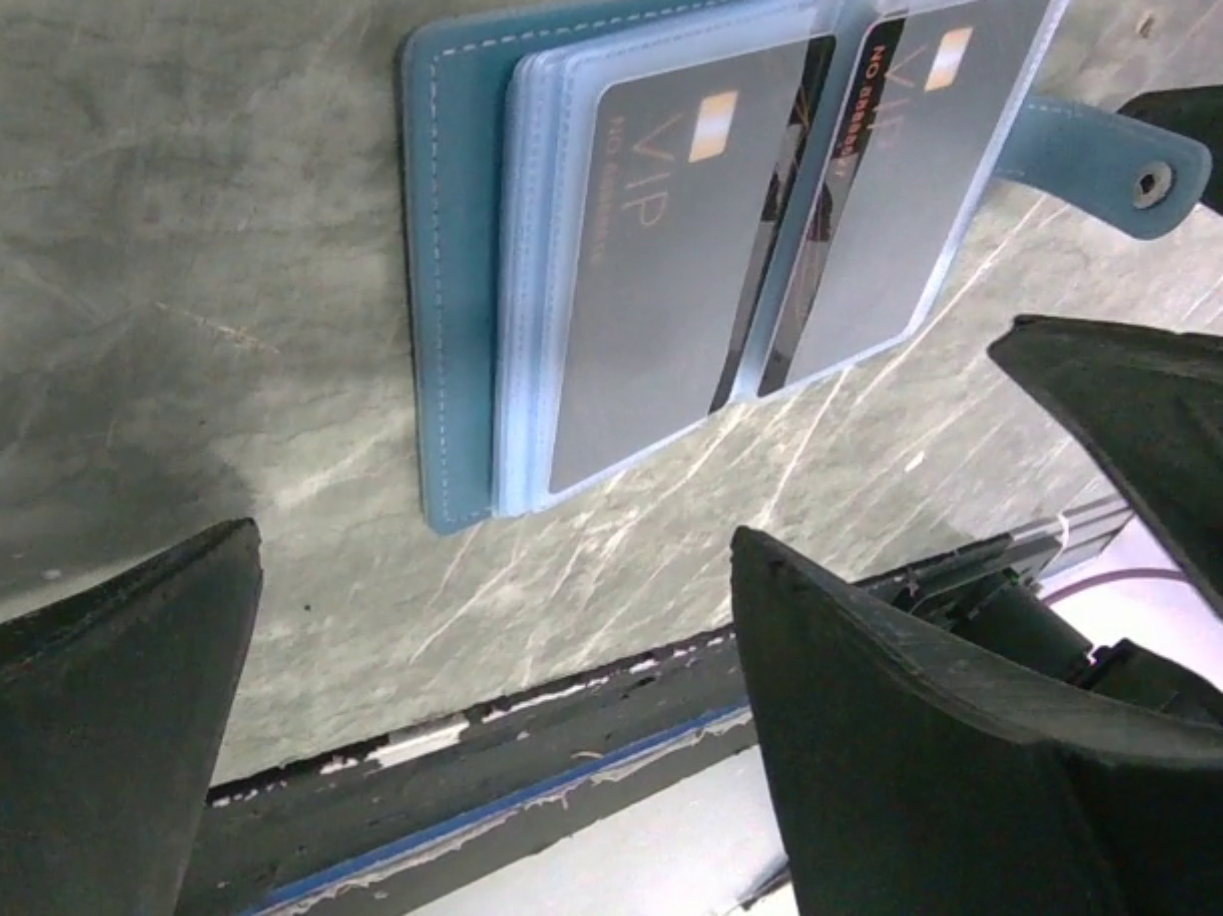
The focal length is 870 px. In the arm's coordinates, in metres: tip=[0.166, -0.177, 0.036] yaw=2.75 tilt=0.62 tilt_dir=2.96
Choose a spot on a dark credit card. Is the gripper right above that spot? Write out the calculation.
Dark credit card: at (945, 55)
Going straight down, the gripper lands at: (415, 451)
Error right in the image ≈ 0.108 m
Error up in the image ≈ 0.058 m
Image right, in the arm's axes = (cos(yaw), sin(yaw)) = (cos(2.75), sin(2.75)) = (-0.924, 0.382)
Image up, in the arm's axes = (-sin(yaw), cos(yaw)) = (-0.382, -0.924)
Move = error right * image right + error up * image up = 0.108 * (-0.924, 0.382) + 0.058 * (-0.382, -0.924) = (-0.122, -0.012) m
New position = tip + move = (0.166, -0.177) + (-0.122, -0.012) = (0.044, -0.189) m
Distance to move = sqrt((-0.122)^2 + (-0.012)^2) = 0.123 m
Lined up (within 0.02 m)? 0.123 >= 0.02, so no
